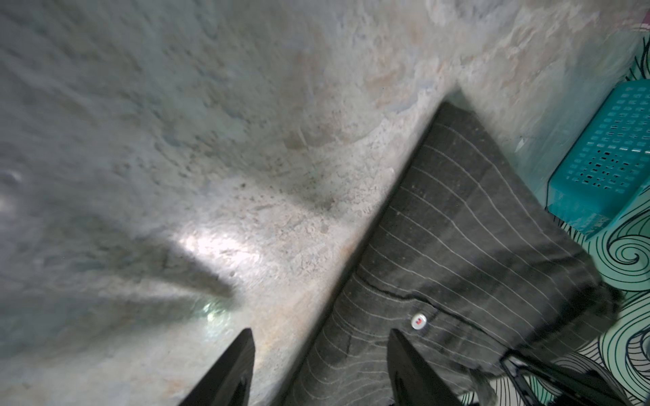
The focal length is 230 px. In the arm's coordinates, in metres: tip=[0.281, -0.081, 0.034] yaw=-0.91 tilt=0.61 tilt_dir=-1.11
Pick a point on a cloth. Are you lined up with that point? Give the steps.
Cloth: pixel (468, 257)
Spot straight below the gripper: (284, 286)
Error right in the image: about 0.126 m
Error up in the image: about -0.022 m, after correcting for the viewing angle (in raw pixels, the point is above the landing spot)
Image right, in the arm's axes = (cos(yaw), sin(yaw)) = (cos(-0.91), sin(-0.91)) = (0.614, -0.790)
Image up, in the arm's axes = (-sin(yaw), cos(yaw)) = (0.790, 0.614)
Move = error right * image right + error up * image up = 0.126 * (0.614, -0.790) + (-0.022) * (0.790, 0.614) = (0.060, -0.113) m
New position = tip + move = (0.281, -0.081) + (0.060, -0.113) = (0.341, -0.194) m
Length of the move = sqrt(0.060^2 + (-0.113)^2) = 0.128 m
Lined up (within 0.02 m)? 0.128 >= 0.02, so no
